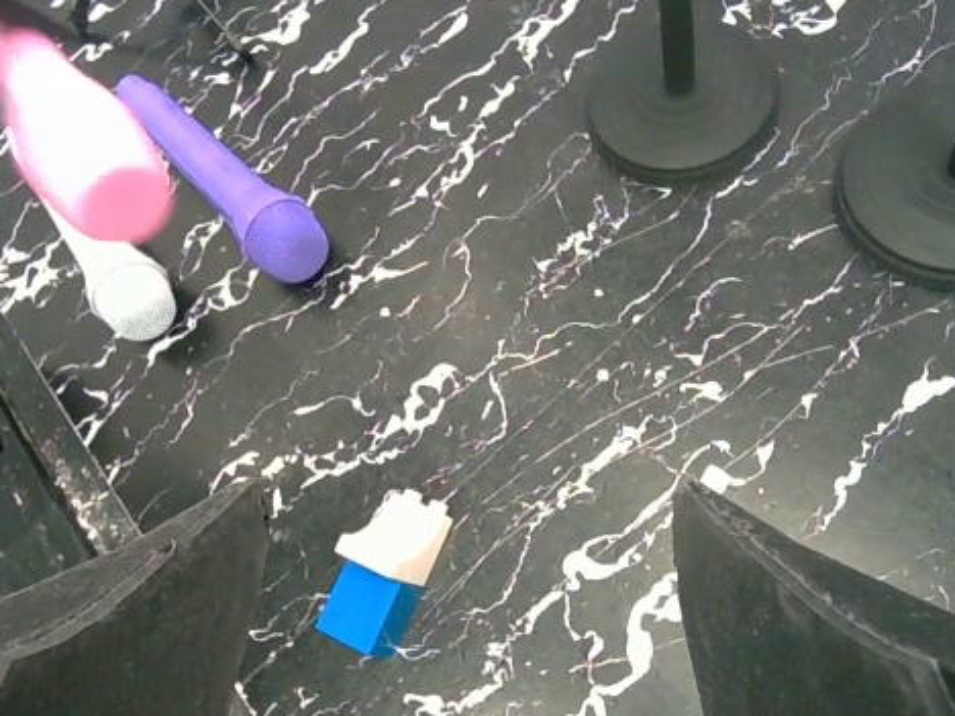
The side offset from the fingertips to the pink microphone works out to 131 mm left.
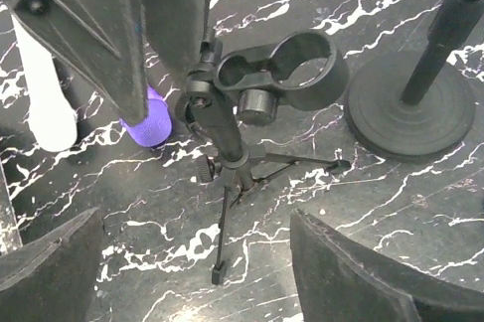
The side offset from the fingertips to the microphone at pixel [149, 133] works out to 47 mm left.
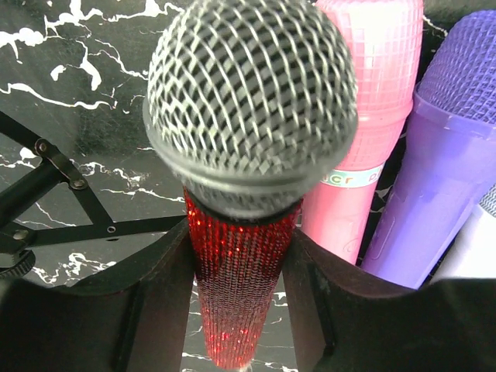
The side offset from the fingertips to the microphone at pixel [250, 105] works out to 4 mm right.
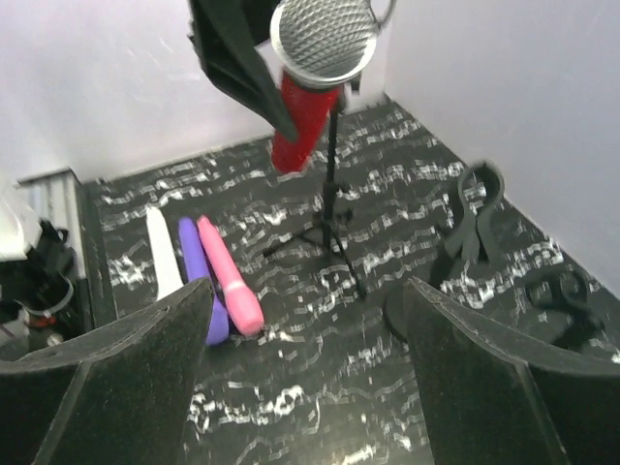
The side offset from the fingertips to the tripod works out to 24 mm right.
